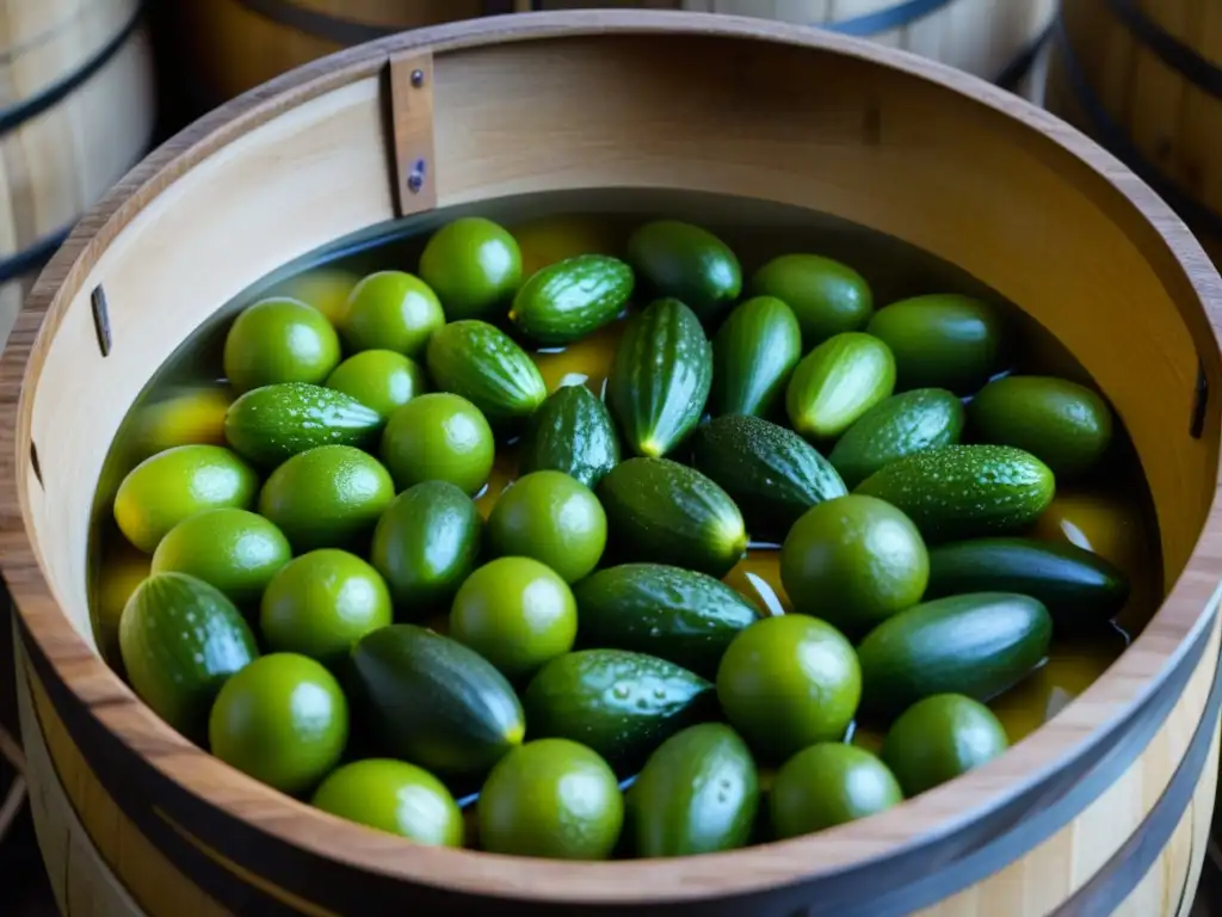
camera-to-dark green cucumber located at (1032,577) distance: 993 mm
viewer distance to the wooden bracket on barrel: 1214 mm
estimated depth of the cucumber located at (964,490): 1018 mm
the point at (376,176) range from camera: 1212 mm
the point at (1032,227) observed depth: 1166 mm
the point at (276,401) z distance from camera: 1063 mm
